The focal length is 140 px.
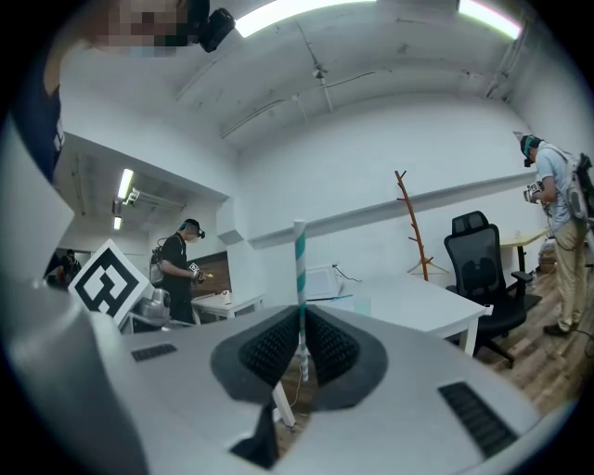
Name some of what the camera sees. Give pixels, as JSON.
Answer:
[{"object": "teal-and-white striped straw", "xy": [299, 268]}]

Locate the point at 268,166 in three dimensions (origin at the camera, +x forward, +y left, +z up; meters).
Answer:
(1.933, 0.457, 1.044)

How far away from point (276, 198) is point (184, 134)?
1565mm

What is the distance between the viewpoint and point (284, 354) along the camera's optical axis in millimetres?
76

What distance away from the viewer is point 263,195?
6.225 feet

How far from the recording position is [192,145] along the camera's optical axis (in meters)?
1.400

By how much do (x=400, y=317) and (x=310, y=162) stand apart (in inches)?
71.00

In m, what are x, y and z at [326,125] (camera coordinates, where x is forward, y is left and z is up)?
(1.675, -0.383, 1.584)

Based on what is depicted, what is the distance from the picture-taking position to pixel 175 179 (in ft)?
4.149

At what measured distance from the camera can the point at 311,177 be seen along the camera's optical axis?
1.652 metres

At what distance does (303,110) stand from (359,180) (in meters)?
1.391

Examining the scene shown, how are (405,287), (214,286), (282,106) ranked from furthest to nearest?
(214,286) → (282,106) → (405,287)

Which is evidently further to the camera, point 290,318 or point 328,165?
point 328,165

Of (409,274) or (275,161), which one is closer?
(409,274)

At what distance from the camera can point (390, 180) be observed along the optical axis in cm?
130.9

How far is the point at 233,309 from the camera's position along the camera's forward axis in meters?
1.164

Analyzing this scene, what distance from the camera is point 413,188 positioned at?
1207mm

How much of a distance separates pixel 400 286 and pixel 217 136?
304.4cm
